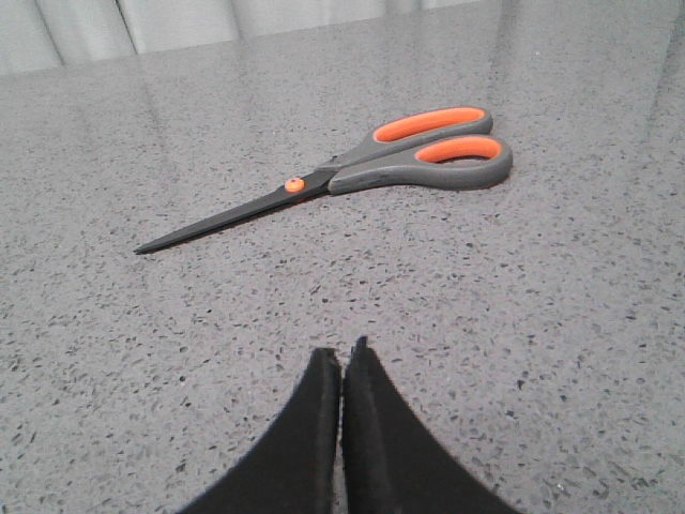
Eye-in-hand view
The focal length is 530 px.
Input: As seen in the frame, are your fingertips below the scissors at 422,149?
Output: yes
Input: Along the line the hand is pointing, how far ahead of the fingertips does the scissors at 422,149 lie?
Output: approximately 0.181 m
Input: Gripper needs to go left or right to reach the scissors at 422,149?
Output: right
